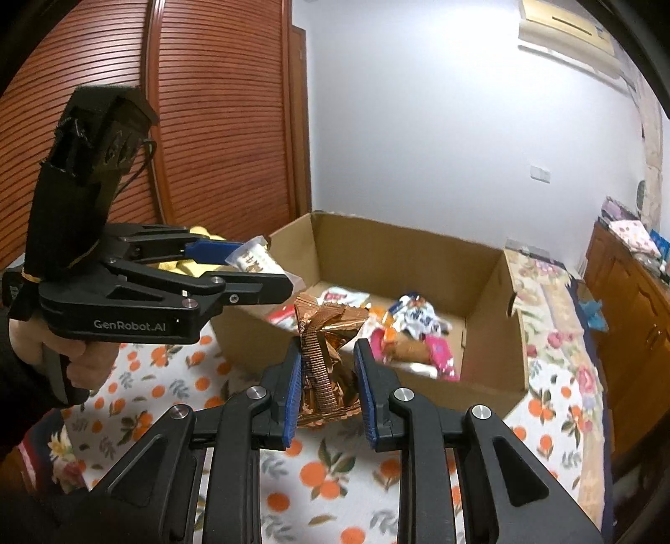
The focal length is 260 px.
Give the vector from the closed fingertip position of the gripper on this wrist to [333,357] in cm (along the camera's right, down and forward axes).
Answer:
(0.1, -0.2, -2.4)

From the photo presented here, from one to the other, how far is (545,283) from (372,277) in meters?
1.04

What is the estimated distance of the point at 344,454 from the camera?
0.678ft

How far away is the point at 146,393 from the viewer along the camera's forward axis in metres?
0.25

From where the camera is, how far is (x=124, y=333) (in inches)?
3.14

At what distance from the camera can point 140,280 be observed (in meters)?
0.10

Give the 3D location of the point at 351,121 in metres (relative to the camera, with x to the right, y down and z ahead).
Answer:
(0.189, -1.265, 1.826)

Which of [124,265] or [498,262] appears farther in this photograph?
[498,262]

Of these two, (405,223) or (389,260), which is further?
(405,223)

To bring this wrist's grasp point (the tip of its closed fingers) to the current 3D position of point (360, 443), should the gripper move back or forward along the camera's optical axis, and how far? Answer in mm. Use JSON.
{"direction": "forward", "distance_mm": 87}

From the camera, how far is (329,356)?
10.5 centimetres

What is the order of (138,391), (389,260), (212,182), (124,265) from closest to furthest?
1. (124,265)
2. (138,391)
3. (389,260)
4. (212,182)

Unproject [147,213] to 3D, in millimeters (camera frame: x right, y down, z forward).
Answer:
(-612, -217, 700)

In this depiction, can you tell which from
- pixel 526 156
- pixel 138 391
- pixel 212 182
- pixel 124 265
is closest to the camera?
pixel 124 265

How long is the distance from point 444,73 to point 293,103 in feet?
3.92

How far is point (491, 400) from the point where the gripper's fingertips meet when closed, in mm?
116

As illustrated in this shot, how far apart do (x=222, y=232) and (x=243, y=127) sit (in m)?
0.45

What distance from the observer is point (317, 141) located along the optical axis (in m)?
2.05

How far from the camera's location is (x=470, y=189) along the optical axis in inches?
65.00

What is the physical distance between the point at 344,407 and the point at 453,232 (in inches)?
82.02

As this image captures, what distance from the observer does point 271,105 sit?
0.98 m

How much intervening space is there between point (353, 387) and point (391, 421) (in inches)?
1.49

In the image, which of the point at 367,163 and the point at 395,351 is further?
the point at 367,163

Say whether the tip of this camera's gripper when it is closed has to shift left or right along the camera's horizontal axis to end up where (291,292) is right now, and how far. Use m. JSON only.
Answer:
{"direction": "left", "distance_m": 0.023}

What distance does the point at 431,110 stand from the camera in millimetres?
1488

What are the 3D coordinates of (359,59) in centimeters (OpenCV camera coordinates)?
(25.3, -172.0, 148.3)

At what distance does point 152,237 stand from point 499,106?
6.784 ft
